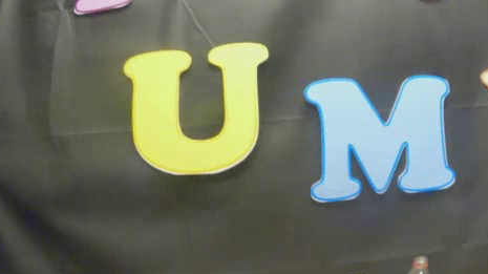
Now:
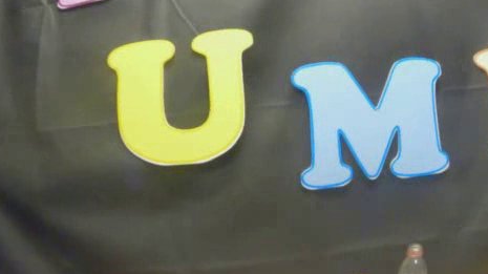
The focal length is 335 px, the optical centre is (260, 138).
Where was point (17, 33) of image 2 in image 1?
[32, 36]
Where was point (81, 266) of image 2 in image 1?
[87, 270]
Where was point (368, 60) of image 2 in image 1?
[379, 77]
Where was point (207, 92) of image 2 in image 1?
[222, 104]
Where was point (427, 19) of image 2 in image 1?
[437, 37]
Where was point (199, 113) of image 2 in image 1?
[214, 125]
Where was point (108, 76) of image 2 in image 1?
[124, 84]
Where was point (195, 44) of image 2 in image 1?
[211, 56]
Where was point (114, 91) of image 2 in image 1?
[130, 100]
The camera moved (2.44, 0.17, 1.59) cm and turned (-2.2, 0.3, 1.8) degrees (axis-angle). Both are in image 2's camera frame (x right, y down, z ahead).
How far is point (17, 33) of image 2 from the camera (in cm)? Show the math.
In image 1: (32, 36)
Lens distortion: too large to triangulate
Depth by eye ≈ 75.7 cm
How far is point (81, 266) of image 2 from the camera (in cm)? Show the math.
In image 1: (87, 270)
Lens distortion: too large to triangulate
Depth by eye ≈ 75.5 cm
